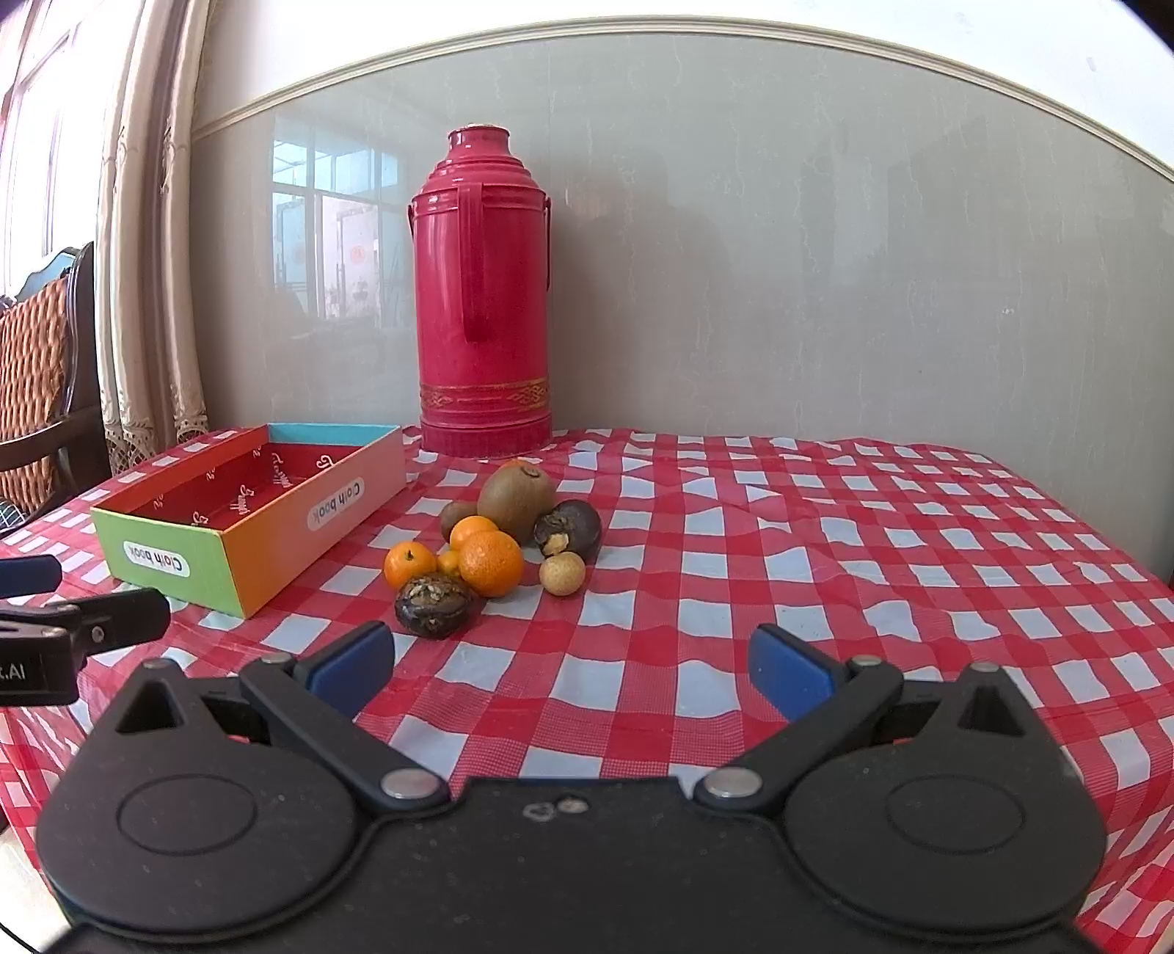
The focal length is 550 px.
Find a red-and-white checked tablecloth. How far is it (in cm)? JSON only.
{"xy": [844, 558], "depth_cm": 34.1}
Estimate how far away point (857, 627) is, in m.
0.27
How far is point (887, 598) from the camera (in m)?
0.29
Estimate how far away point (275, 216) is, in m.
0.65
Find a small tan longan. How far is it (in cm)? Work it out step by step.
Location: (562, 573)
Endpoints: (538, 573), (586, 573)
Span in the image = 586 - 538 = 48 px
True span ≈ 2.7 cm
Depth = focal length * true span / span in the image = 550 * 2.7 / 48 = 30.9 cm
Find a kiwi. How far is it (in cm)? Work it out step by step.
Location: (516, 500)
Endpoints: (489, 477), (542, 515)
Span in the image = sqrt((542 - 489)^2 + (515 - 477)^2) = 65 px
True span ≈ 4.3 cm
Depth = focal length * true span / span in the image = 550 * 4.3 / 65 = 36.4 cm
